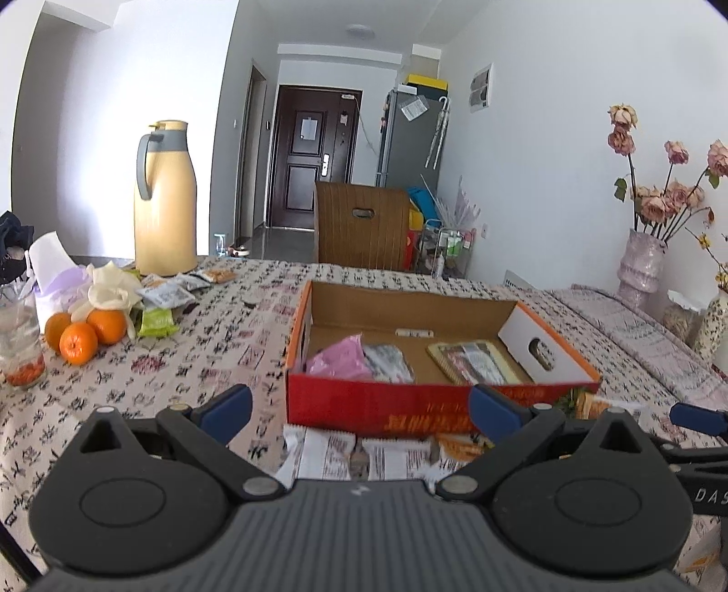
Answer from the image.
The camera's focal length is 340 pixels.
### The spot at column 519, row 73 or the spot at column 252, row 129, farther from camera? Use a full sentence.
Of the spot at column 519, row 73 and the spot at column 252, row 129, the camera is farther from the spot at column 252, row 129.

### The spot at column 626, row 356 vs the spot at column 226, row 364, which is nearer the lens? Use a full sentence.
From the camera's viewpoint, the closer of the spot at column 626, row 356 and the spot at column 226, row 364 is the spot at column 226, row 364.

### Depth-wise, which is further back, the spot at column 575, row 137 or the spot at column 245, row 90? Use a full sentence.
Ranking the spot at column 575, row 137 and the spot at column 245, row 90 by depth, the farther comes out as the spot at column 245, row 90.

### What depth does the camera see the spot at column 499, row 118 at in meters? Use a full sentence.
The z-distance from the camera to the spot at column 499, row 118 is 1.80 metres.

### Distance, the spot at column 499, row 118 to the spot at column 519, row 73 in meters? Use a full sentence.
The straight-line distance between the spot at column 499, row 118 and the spot at column 519, row 73 is 0.35 metres.

